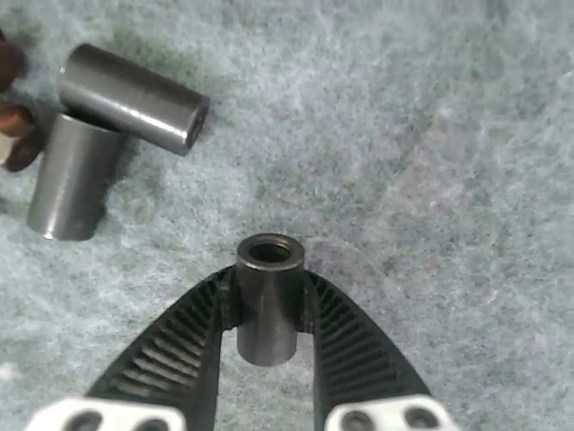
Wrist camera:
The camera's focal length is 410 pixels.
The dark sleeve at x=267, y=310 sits 0.11 metres from the camera.
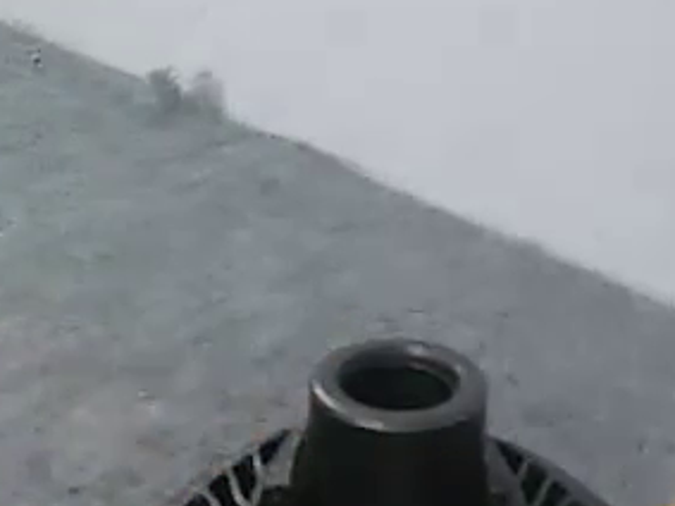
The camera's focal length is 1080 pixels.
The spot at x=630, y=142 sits 0.44 metres from the camera.
